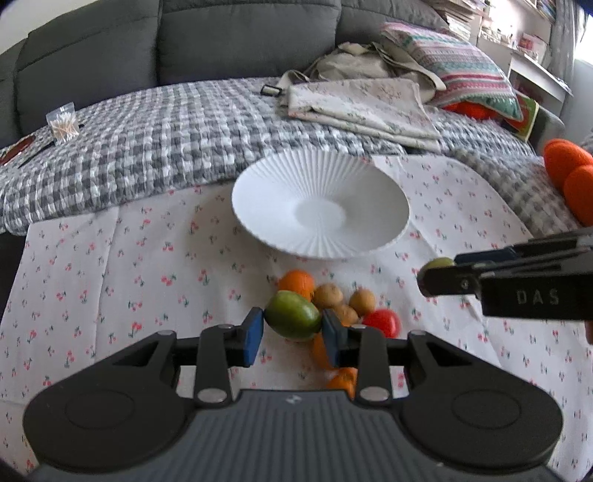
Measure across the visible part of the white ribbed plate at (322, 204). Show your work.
True size ≈ 21.0 cm
Opposite edges: (232, 196), (409, 212)
Apparent size = √((409 − 232)² + (212 − 196)²) = 178 px
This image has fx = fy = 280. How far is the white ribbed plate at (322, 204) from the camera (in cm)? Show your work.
Distance = focal length × true size ÷ apparent size = 280 × 21.0 ÷ 178 = 33.0 cm
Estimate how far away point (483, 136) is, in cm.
53.0
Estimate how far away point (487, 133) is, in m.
0.542
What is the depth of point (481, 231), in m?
0.337
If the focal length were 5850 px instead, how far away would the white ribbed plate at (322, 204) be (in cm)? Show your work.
Distance = focal length × true size ÷ apparent size = 5850 × 21.0 ÷ 178 = 690.2 cm
